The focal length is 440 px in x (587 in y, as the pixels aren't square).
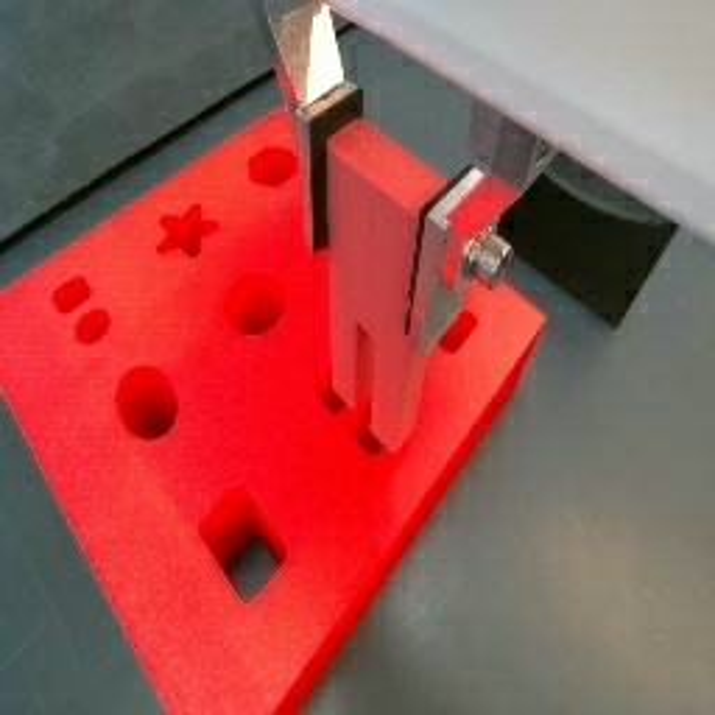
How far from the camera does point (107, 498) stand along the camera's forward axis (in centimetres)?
19.0

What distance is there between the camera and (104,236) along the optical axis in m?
0.264

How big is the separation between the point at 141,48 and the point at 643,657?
47.5 centimetres

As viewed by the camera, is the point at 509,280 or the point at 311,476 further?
the point at 509,280

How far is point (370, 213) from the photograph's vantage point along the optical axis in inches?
4.93

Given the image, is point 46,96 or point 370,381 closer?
point 370,381

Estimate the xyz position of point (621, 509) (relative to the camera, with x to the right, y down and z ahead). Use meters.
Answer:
(0.156, 0.064, 0.248)

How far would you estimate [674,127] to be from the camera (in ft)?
0.197

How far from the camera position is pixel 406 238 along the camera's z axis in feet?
0.390

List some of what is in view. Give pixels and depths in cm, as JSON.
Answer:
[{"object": "large red board", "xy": [168, 518], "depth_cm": 18.7}]

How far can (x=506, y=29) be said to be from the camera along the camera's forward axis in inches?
2.76

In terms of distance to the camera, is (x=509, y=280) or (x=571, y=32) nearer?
(x=571, y=32)

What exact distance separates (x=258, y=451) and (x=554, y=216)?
0.234m

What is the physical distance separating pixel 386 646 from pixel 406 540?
0.040 metres

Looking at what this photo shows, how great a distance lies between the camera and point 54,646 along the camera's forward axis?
209 millimetres

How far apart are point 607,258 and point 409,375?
0.693 feet

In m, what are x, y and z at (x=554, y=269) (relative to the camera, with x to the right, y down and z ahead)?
(0.151, -0.050, 0.320)

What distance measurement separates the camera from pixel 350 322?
0.160 meters
